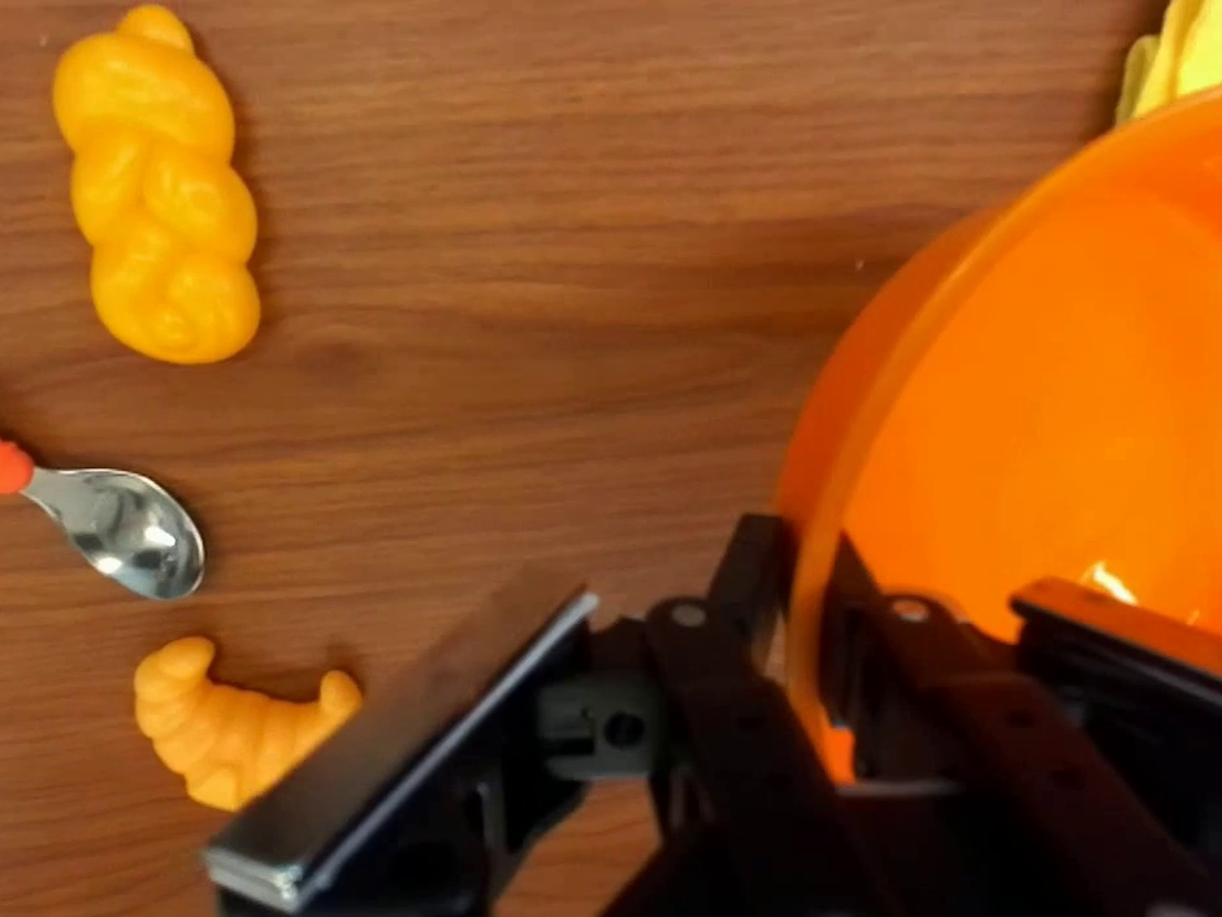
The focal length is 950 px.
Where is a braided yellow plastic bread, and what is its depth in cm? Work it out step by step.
Pixel: (143, 112)
Edges: (73, 206), (234, 171)
Size in the image = sqrt((234 - 73)**2 + (206 - 171)**2) = 165 px
True size ~ 3.6 cm
Depth = focal length * true size / size in the image = 950 * 3.6 / 165 = 20.7 cm
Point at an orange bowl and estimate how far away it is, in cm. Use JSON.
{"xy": [1131, 407], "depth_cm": 20.8}
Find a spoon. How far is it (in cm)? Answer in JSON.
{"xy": [126, 524], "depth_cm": 26.2}
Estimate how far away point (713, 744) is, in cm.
9.6
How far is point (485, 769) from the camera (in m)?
0.100
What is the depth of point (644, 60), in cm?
23.5
